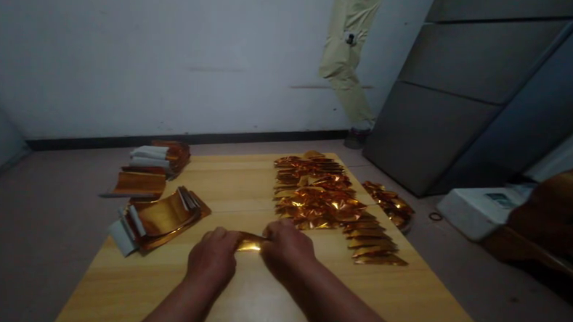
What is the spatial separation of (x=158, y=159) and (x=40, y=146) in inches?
74.88

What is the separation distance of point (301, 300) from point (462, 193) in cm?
120.1

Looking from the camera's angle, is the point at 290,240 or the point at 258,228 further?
the point at 258,228

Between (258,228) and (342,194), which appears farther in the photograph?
(342,194)

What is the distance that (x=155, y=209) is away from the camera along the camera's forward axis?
0.492 m

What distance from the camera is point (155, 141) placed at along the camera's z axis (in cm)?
65.6

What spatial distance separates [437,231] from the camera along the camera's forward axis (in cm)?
125.3

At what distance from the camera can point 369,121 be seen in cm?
205.8

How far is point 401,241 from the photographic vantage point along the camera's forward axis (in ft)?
1.624

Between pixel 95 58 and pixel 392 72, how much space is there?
2.020 meters

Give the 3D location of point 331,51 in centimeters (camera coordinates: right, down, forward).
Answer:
(28.3, -91.5, 142.7)

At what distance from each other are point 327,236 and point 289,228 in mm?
111

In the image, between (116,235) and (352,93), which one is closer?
(116,235)

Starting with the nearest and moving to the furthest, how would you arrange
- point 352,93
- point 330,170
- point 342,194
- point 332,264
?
point 332,264 → point 342,194 → point 330,170 → point 352,93

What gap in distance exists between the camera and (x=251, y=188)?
60.4cm

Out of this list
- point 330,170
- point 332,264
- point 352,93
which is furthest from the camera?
point 352,93

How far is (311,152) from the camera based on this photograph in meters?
0.779

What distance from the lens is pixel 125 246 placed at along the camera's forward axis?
41.8 centimetres

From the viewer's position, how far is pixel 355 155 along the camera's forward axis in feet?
5.950

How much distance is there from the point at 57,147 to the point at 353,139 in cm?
244.1

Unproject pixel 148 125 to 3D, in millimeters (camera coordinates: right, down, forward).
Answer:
(-1024, -347, 1594)

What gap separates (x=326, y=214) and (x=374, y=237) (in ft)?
0.351

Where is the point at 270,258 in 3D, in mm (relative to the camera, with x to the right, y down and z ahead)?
(-28, 217, 392)
